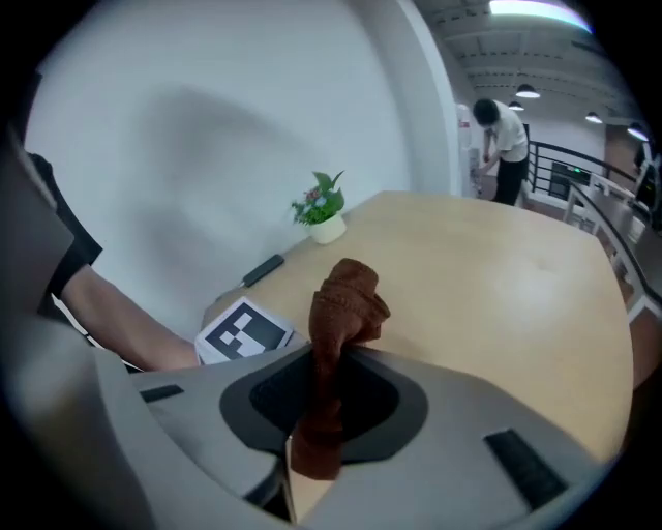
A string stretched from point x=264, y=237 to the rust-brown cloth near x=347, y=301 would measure 51.5 centimetres.
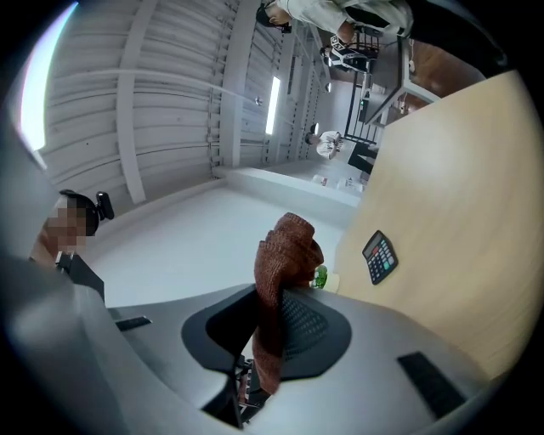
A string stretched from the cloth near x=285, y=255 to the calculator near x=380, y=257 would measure 42.4 centimetres.
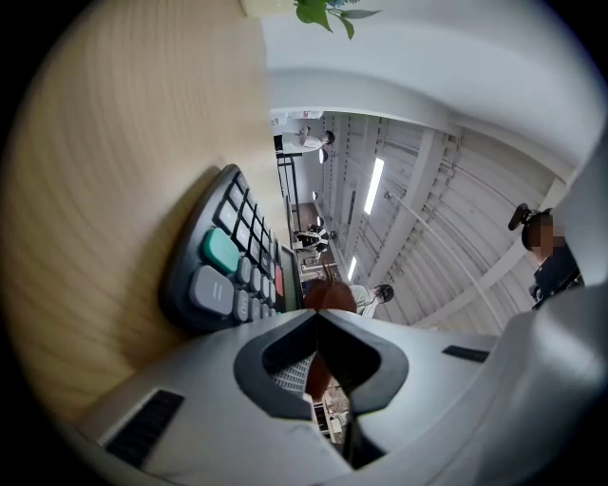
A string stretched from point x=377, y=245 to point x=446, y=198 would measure 214.0 centimetres.
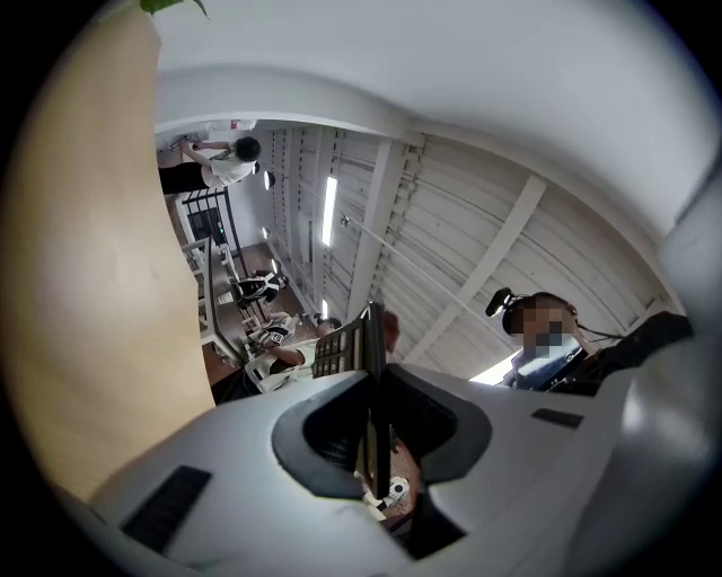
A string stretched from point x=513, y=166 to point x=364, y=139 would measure 223.3 centimetres.
